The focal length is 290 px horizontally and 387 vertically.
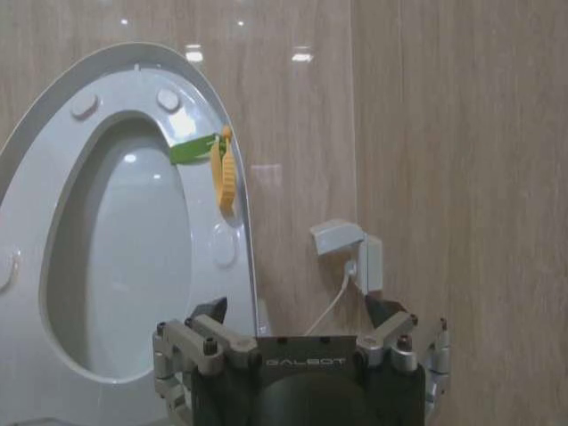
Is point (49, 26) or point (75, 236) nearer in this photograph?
point (75, 236)

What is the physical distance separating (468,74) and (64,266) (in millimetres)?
624

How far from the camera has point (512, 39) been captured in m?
0.326

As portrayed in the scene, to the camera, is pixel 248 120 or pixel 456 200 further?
pixel 248 120

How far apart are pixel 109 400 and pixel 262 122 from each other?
583 millimetres

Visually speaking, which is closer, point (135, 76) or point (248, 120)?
point (135, 76)

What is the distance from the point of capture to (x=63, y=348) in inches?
16.02

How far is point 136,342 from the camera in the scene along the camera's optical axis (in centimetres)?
45.2

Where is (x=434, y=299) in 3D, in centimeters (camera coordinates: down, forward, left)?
(10.9, 48.4, -25.6)

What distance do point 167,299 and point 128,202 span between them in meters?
0.137

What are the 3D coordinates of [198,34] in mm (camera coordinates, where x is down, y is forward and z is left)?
(-353, 759, 225)

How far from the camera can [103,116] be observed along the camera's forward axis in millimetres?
463

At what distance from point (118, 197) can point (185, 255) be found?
135 mm

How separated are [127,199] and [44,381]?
0.719 feet

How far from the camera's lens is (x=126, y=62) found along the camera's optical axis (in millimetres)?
517

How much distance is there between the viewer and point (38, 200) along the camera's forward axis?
425 millimetres

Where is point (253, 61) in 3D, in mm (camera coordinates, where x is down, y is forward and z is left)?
(-308, 780, 82)

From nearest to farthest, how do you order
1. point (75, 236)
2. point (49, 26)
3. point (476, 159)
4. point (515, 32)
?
1. point (515, 32)
2. point (476, 159)
3. point (75, 236)
4. point (49, 26)

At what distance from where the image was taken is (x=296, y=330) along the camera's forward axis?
2.625 ft

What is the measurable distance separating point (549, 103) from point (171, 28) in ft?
2.551

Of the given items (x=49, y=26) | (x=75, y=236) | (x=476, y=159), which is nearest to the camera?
(x=476, y=159)

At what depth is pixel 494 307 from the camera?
14.34 inches

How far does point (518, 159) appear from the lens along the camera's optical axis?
32.3cm
